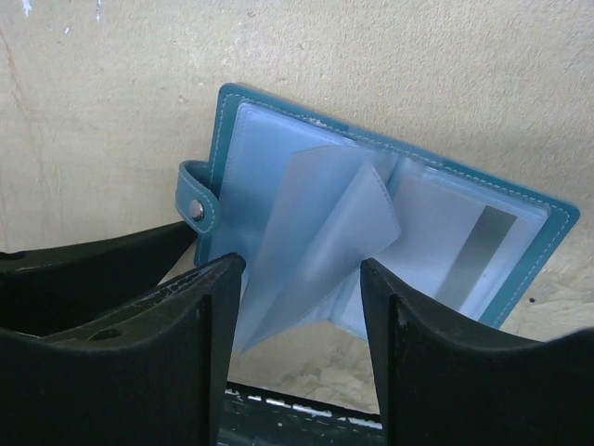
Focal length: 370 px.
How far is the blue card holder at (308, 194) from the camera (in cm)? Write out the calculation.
Physical span ≈ 16.0 cm
Edge pixels: (177, 194), (509, 311)
Span in the image = √((509 - 177)² + (311 - 194)²) = 352 px
Distance = focal length · physical span / span in the image = 370 · 16.0 / 352 = 16.8 cm
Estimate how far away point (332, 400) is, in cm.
23.1
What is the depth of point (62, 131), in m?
0.197
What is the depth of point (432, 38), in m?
0.135
